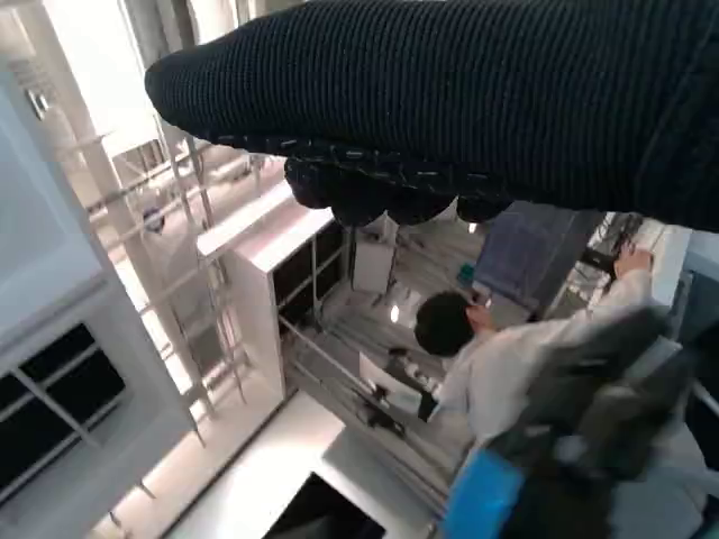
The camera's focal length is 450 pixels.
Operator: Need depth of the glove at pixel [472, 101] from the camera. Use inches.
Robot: 2.4
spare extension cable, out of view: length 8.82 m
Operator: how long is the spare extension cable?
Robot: The spare extension cable is 8.82 m long.
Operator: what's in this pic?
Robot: A tilted view of an indoor workspace with a dark-haired person in a light top reaching out an arm, and a black ribbed, glove-like shape across the top.
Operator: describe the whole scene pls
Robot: The view is tilted and looks into a brightly lit indoor space with white cabinet-like units, dark gridded panels and metal rails. A person with dark hair and a light top is reaching toward the right side, with assorted items around them. A black ribbed, stitched glove-like shape fills the top, and a blurry dark object with a bright blue part is at the lower right.
